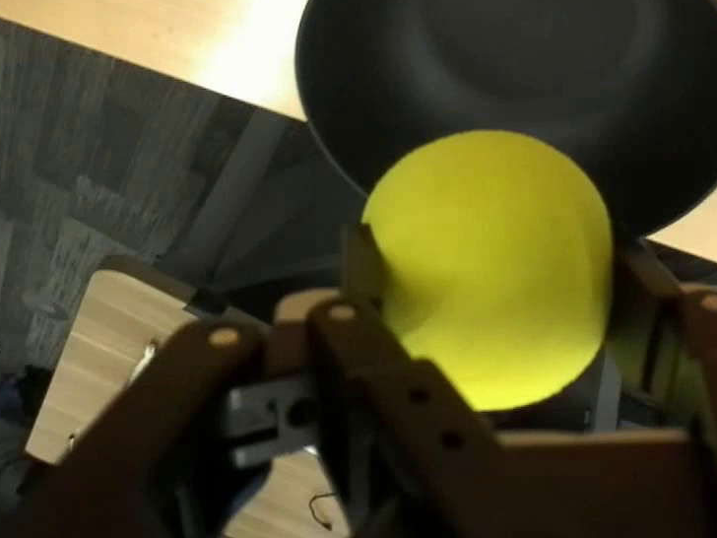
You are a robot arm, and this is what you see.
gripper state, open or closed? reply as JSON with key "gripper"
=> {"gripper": "closed"}
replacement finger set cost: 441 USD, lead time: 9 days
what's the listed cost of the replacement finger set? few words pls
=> 441 USD
I'd like the distance from the camera to the yellow ball seen at (x=492, y=198). Round it.
=> around 15 centimetres
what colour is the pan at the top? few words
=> black
How far off is the point at (x=683, y=131) from the point at (x=19, y=70)? Round it.
=> around 181 centimetres
Distance between the point at (x=152, y=271) and the yellow ball seen at (x=492, y=198) please
Round it.
=> around 89 centimetres
Out of the point at (x=275, y=142) and the point at (x=152, y=271), which one is the farther away?
=> the point at (x=275, y=142)
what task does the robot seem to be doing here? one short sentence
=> It seems to be moving a round yellow object to or from a black pan.
